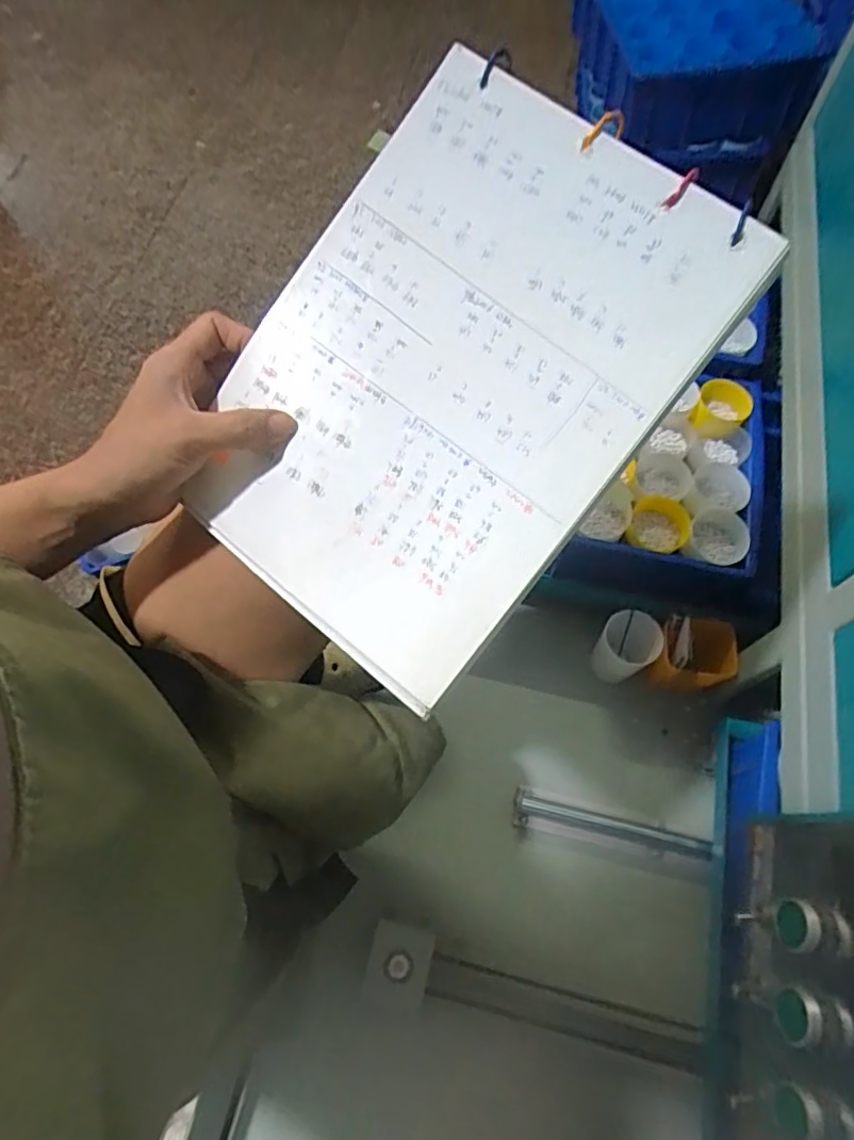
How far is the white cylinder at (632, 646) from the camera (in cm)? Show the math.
Edges: (625, 609), (625, 680)
True size ≈ 8.5 cm
Size in pixels = 680 − 609 = 71 px
Focal length ≈ 620 px
Depth = focal length × true size / size in pixels = 620 × 8.5 / 71 = 74.2 cm
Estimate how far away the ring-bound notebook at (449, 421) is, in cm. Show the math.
Edges: (628, 144), (274, 592)
True size ≈ 30.2 cm
Size in pixels = √((628 − 274)² + (592 − 144)²) = 571 px
Depth = focal length × true size / size in pixels = 620 × 30.2 / 571 = 32.8 cm
